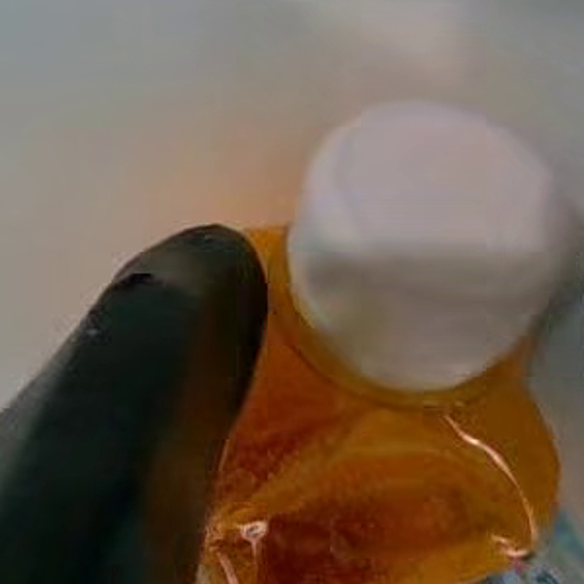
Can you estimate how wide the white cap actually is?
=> Approx. 3.2 cm
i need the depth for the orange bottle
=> Approx. 9.2 cm
